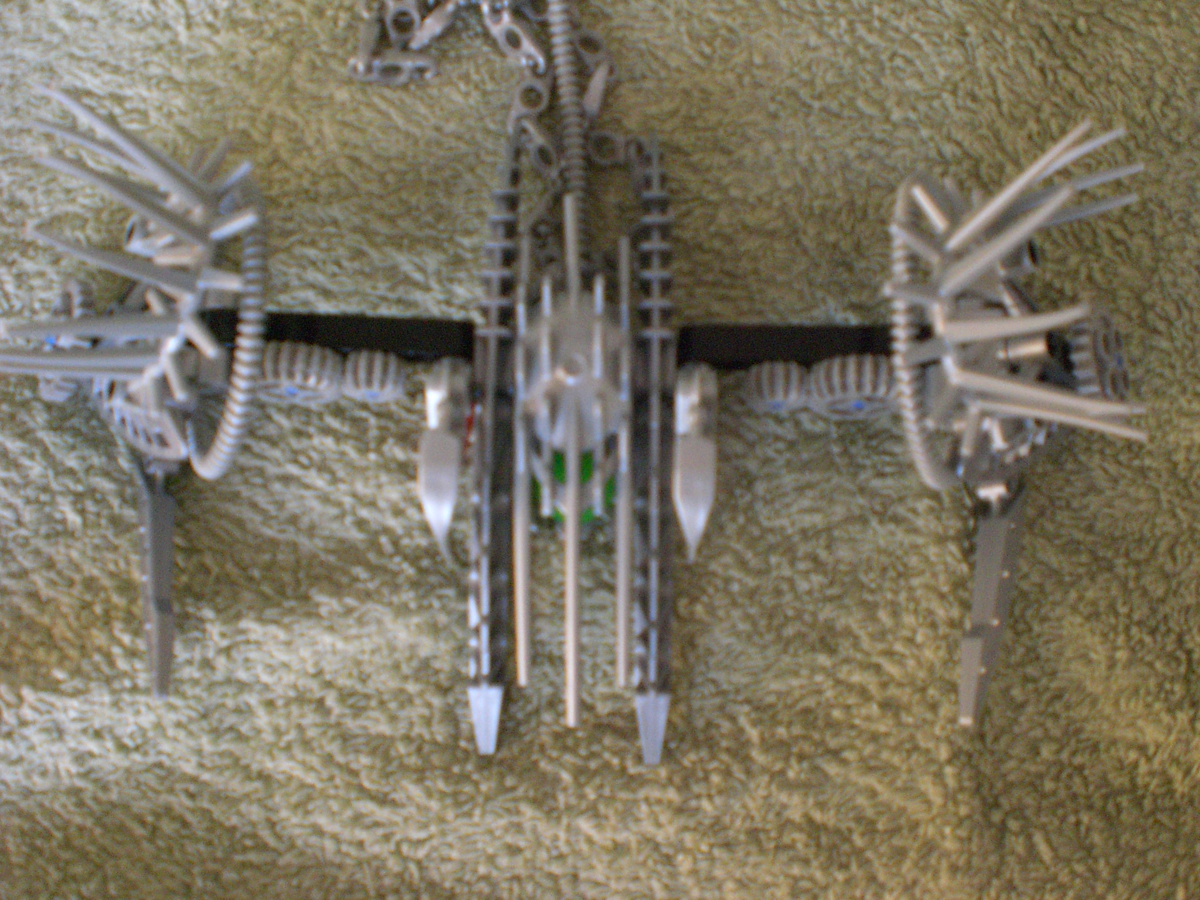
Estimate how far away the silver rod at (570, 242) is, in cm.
29.2
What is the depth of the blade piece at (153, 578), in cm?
32.2
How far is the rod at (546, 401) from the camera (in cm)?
30.1
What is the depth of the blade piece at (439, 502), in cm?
31.9
